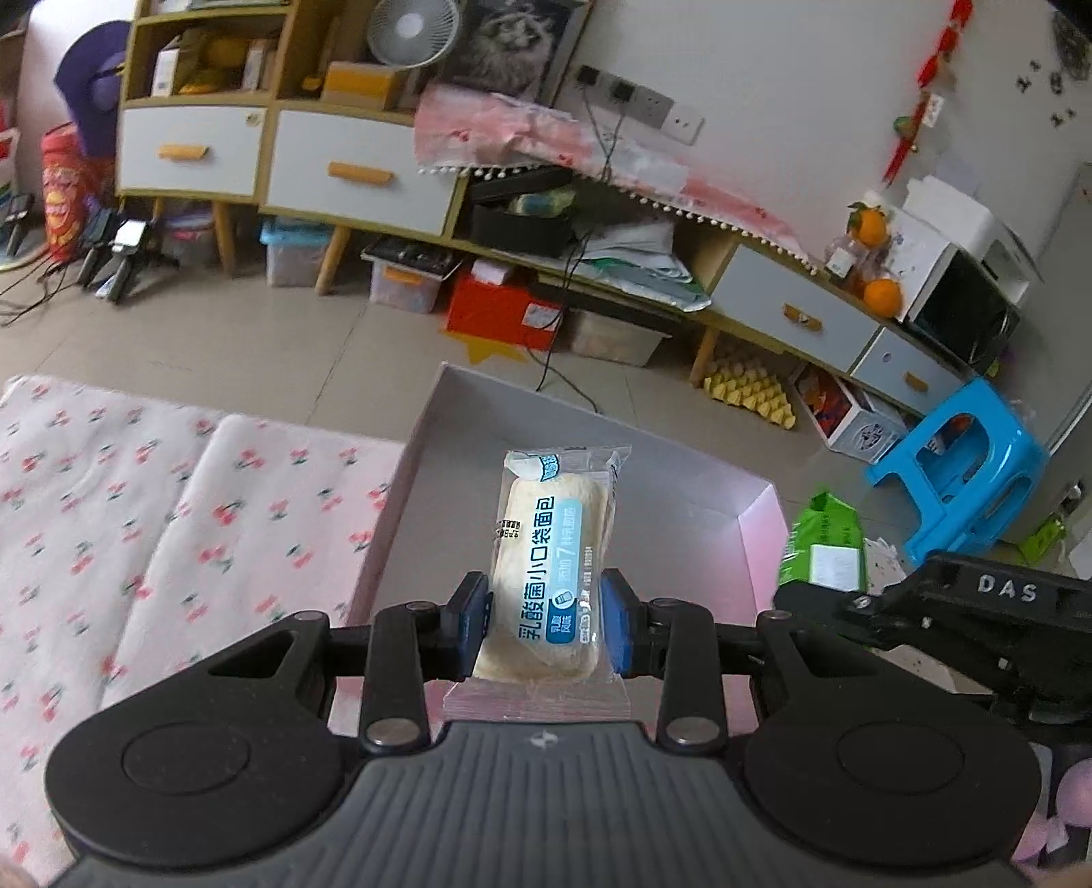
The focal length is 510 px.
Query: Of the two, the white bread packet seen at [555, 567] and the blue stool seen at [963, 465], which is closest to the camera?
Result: the white bread packet
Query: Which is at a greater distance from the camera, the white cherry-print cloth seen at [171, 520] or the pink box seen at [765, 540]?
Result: the pink box
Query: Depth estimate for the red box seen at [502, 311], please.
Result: 97.4 centimeters
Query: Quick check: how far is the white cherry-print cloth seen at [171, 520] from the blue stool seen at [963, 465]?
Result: 172.3 centimeters
